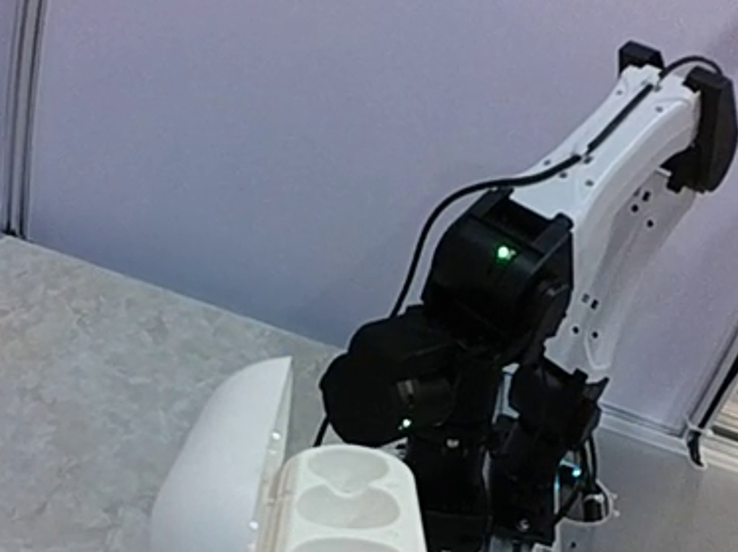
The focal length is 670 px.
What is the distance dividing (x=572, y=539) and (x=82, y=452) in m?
0.467

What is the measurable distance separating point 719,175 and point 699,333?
0.339 metres

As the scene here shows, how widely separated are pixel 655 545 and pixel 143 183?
0.775 m

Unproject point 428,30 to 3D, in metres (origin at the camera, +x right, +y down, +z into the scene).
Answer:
(0.070, -0.283, 0.742)

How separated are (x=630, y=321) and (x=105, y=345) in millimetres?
628

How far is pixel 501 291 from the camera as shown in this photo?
1.255 ft

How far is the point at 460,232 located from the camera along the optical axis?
40.3cm

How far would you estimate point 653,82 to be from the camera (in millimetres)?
457

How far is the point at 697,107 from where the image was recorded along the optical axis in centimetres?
45.2

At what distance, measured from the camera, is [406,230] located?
828 mm

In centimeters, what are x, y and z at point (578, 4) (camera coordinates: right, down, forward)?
(23.7, -30.7, 69.7)

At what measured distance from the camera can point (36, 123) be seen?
88.6cm

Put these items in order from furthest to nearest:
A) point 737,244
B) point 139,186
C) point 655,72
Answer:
point 139,186 → point 737,244 → point 655,72

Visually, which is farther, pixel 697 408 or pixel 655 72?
pixel 697 408

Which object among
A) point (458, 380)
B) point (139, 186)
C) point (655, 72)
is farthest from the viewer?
point (139, 186)

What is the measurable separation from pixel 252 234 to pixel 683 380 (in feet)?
1.968

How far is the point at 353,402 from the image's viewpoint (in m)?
0.378

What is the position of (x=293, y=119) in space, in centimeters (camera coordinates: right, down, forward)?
(-9.1, -19.3, 81.1)

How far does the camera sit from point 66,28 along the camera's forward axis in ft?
2.715

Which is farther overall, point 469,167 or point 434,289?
point 469,167

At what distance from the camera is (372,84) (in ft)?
2.548

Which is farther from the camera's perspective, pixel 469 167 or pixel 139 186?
pixel 139 186

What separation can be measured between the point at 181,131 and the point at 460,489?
24.13 inches
